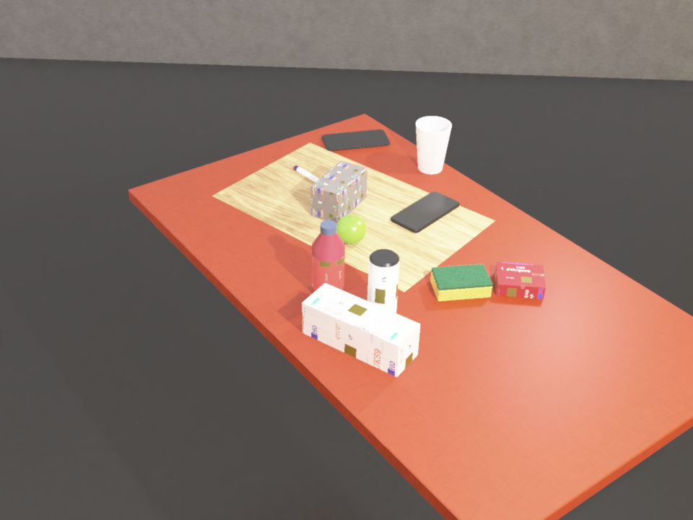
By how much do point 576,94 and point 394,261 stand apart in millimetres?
3273

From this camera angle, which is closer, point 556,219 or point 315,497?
point 315,497

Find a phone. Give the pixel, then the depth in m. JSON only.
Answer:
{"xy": [355, 140], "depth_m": 2.136}

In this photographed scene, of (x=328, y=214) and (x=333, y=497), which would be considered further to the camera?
(x=333, y=497)

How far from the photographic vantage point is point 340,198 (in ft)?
5.98

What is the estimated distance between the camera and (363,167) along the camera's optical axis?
1.90 m

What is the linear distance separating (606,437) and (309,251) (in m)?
0.69

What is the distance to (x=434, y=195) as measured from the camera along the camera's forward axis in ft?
6.36

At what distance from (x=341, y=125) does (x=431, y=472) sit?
3.676 feet

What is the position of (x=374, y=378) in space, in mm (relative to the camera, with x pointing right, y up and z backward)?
(46, -198, -1480)

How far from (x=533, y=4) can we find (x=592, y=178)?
1.14 m

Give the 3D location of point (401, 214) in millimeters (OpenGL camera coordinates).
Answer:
(115, 97, -1874)

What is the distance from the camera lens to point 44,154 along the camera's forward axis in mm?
3914

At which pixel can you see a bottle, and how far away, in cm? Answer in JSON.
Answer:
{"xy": [328, 258], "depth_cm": 158.9}

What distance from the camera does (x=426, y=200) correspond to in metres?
1.92

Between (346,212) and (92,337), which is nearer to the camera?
(346,212)

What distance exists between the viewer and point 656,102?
4.44 meters

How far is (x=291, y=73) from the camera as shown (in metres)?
4.65

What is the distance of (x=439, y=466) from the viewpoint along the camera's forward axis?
132.8 cm
